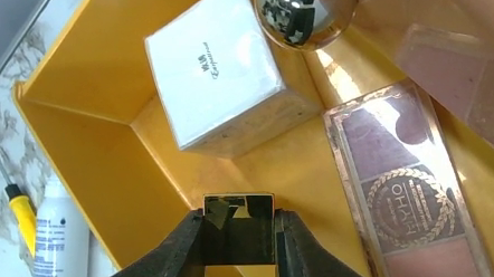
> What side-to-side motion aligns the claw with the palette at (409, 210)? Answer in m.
right 0.066 m
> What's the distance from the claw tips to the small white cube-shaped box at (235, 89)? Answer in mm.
57 mm
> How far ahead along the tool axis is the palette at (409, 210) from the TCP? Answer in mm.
21 mm
